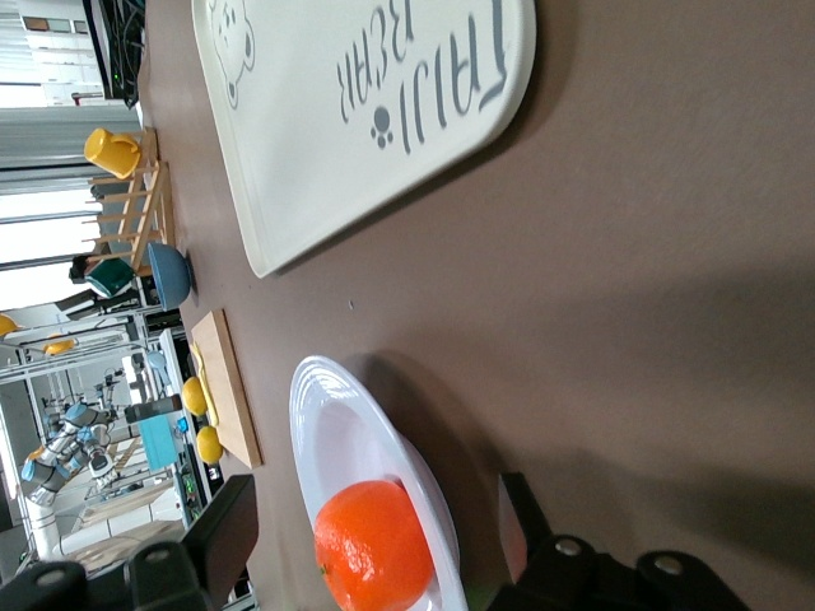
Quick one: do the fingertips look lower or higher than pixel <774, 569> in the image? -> higher
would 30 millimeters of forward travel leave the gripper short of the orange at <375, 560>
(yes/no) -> yes
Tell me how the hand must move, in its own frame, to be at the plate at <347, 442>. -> left 32 millimeters, down 55 millimeters, forward 176 millimeters
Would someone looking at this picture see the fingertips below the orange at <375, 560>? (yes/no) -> no
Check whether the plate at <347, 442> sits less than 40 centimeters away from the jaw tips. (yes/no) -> yes
